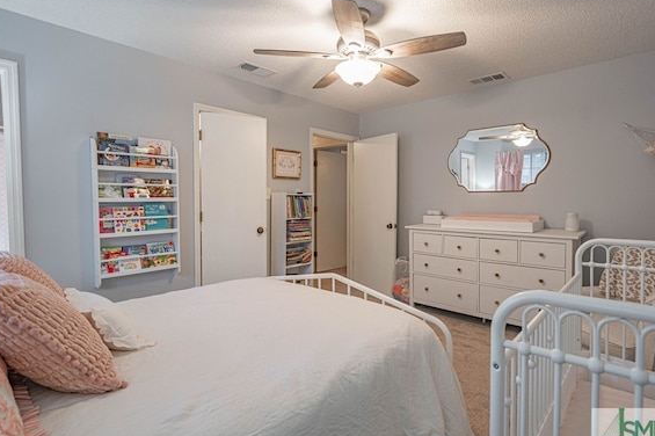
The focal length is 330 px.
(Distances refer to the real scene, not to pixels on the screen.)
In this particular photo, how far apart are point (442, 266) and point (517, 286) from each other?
69 centimetres

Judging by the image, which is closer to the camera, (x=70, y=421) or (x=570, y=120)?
(x=70, y=421)

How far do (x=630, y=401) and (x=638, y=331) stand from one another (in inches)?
41.4

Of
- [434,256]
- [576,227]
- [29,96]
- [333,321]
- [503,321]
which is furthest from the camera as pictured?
[434,256]

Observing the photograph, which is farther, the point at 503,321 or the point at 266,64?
the point at 266,64

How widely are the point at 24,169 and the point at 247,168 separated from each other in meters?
1.53

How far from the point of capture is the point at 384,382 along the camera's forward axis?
118cm

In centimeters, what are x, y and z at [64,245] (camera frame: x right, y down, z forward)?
(-182, 19, 240)

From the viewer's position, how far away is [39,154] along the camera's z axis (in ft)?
7.50

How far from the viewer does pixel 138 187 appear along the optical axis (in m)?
2.60

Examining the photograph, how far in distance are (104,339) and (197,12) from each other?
190 cm

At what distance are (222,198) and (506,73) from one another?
282cm

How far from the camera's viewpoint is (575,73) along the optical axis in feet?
9.27

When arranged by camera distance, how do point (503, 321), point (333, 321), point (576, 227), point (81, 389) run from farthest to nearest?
1. point (576, 227)
2. point (333, 321)
3. point (81, 389)
4. point (503, 321)

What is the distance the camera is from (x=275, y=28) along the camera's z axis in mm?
2224

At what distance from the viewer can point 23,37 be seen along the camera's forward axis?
2.19m

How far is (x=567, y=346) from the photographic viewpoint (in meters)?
1.52

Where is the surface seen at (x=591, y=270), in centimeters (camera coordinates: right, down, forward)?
(153, 30, 188)

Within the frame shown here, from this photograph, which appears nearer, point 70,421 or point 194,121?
point 70,421

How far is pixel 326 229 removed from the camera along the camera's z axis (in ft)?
18.6

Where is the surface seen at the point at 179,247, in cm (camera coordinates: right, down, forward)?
(-123, 24, 284)

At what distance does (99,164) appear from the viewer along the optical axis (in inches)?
96.0

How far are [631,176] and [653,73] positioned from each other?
0.81 meters
